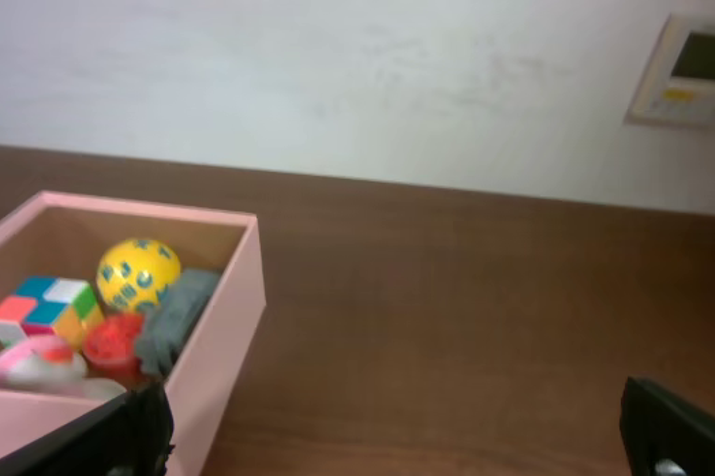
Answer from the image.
The fingertips would come level with the colourful puzzle cube @ <52, 307> after a forward move of 21.6cm.
The lateral shift required before the jaws line up with the colourful puzzle cube @ <52, 307> is 25.9cm to the left.
